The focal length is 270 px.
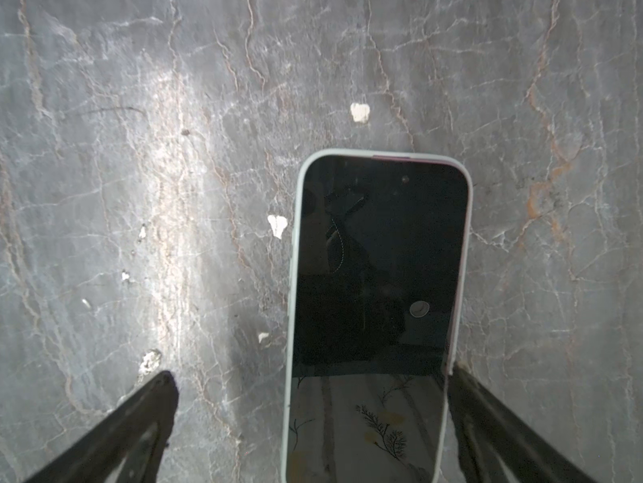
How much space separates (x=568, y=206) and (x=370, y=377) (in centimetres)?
12.3

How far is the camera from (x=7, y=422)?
4.72 inches

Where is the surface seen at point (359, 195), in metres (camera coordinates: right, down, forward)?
(0.016, -0.018, 0.114)

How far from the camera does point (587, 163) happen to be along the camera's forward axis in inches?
5.36

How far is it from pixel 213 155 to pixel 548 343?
0.604ft

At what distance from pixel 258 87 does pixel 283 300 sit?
0.294 ft

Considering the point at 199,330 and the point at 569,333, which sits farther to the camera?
the point at 569,333

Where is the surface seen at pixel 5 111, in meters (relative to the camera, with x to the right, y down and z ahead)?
(-0.131, -0.050, 0.105)

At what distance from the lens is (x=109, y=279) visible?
11.8 centimetres

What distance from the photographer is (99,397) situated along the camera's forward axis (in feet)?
0.40

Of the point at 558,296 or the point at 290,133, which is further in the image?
the point at 558,296

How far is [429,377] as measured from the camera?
0.423 feet

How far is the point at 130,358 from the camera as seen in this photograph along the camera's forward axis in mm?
123

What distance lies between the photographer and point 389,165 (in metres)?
0.11

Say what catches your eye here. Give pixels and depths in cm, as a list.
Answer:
- pale-rimmed phone (377, 268): 12.0 cm

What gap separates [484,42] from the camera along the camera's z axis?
0.12m

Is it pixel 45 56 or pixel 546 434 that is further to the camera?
pixel 546 434

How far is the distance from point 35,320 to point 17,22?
0.381 feet
